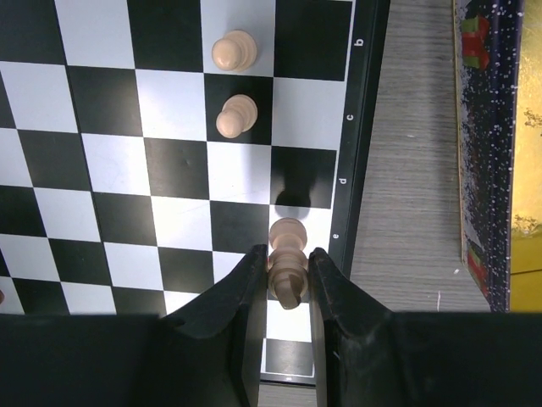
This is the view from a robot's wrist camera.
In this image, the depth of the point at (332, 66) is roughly 15.9cm.
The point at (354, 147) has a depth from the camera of 17.3cm.
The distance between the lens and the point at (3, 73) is 17.8cm.
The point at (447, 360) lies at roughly 3.0cm from the camera.
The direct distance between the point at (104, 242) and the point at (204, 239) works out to 5.9cm.
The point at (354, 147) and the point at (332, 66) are 3.8cm apart.
